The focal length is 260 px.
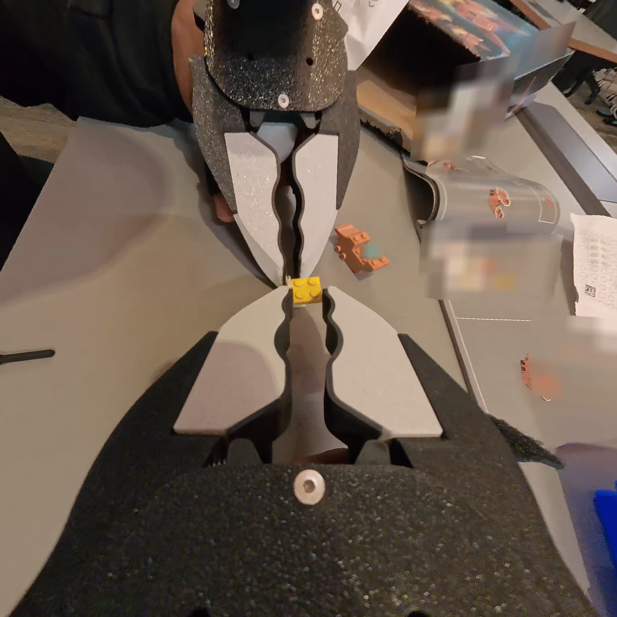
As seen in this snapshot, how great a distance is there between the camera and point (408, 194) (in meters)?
0.272

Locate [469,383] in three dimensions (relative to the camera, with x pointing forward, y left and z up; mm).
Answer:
(185, -115, -54)

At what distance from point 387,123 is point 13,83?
33.3 centimetres

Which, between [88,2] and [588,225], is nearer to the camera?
[88,2]

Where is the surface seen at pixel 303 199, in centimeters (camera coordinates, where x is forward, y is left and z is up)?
(15.7, 0.3, 6.6)

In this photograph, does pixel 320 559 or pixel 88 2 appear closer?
pixel 320 559

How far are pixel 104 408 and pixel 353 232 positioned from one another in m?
0.193

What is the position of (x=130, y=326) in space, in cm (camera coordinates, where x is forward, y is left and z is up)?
(15.5, 10.6, -1.0)

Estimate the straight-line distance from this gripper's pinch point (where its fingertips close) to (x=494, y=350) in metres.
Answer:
0.163

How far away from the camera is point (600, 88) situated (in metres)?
3.483

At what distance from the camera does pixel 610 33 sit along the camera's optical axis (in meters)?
1.857

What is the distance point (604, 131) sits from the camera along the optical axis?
9.839 feet

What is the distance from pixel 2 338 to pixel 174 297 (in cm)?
8.5

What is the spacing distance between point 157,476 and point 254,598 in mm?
30

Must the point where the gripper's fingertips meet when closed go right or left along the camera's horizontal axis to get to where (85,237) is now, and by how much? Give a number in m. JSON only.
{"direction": "left", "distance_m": 0.149}

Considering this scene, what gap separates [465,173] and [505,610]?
34.0 centimetres

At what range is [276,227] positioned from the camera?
15.9 centimetres

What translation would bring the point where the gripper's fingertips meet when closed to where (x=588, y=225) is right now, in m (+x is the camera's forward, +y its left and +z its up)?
(0.137, -0.304, 0.080)

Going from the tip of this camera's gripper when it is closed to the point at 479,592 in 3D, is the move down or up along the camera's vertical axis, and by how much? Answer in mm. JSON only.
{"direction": "down", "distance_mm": 52}

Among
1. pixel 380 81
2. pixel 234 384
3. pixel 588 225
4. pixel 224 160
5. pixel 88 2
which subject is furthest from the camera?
pixel 380 81

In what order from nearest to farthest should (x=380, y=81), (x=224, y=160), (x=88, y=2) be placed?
(x=224, y=160) → (x=88, y=2) → (x=380, y=81)

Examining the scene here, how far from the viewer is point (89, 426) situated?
0.130 m

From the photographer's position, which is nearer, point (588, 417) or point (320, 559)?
point (320, 559)

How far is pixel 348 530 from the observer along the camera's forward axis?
0.145ft

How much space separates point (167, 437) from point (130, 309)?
12.8 cm

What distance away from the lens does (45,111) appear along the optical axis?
3.958 ft

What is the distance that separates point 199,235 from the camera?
0.194 m
